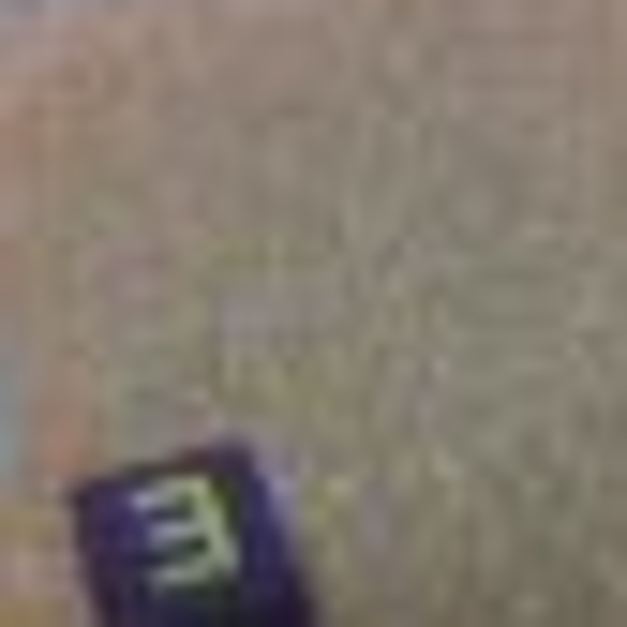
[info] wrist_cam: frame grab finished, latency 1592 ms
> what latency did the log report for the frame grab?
the log reported a latency of 1592 ms.
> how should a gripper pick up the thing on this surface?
close the jaws gently on two opposite sides of the cube and lift it straight up.
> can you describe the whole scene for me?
most of the view is a plain, speckled tan-grey surface, and it's pretty blurry. a dark purple cube with a yellow-green symbol on top sits near the bottom left, partly cut off by the edge of the photo.
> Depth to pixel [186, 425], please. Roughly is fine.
331 millimetres
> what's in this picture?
a blurry view of a purple cube with a yellow-green marking on its top, sitting on a speckled brownish surface.
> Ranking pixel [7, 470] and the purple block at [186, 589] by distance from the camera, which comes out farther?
Pixel [7, 470]
